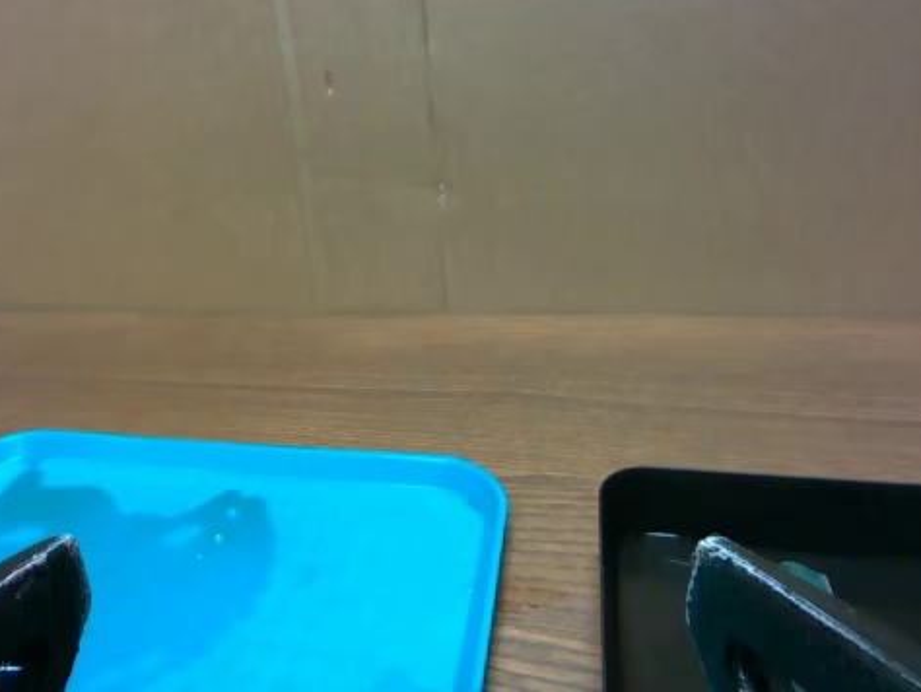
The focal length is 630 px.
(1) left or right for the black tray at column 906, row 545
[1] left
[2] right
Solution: 2
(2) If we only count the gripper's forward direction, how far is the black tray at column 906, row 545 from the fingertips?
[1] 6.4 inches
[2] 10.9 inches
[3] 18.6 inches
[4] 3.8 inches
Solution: 1
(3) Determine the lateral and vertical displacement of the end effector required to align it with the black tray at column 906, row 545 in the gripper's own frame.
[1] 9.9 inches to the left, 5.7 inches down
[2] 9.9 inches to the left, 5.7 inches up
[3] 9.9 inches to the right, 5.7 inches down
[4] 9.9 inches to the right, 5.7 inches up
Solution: 3
